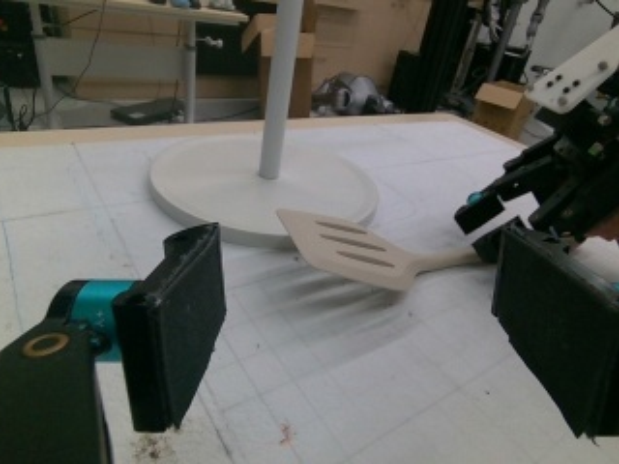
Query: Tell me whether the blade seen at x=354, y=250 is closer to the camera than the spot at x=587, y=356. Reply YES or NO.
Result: NO
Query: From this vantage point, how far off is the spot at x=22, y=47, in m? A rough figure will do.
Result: Approx. 2.12 metres
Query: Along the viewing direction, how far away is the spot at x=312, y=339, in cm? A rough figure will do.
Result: Approx. 25 centimetres
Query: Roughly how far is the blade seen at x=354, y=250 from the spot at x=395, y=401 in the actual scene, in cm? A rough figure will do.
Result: Approx. 10 centimetres
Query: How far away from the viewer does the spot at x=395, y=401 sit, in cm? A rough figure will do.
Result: Approx. 22 centimetres
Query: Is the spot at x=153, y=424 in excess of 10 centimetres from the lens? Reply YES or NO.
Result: NO
